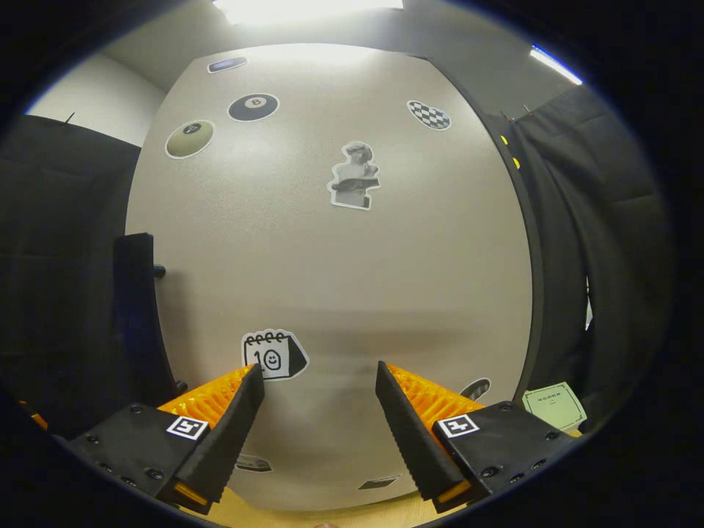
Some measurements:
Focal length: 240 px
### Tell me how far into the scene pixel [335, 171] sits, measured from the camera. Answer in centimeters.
Approximately 15.3 centimeters.

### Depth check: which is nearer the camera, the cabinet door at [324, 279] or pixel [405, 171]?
The cabinet door at [324, 279] is closer.

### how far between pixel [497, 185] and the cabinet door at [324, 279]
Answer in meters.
Close to 0.203 meters.

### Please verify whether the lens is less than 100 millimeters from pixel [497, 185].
No

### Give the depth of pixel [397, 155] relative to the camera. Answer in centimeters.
16.7 centimeters from the camera.

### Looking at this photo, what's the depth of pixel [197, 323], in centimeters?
I'd say 12.1 centimeters.

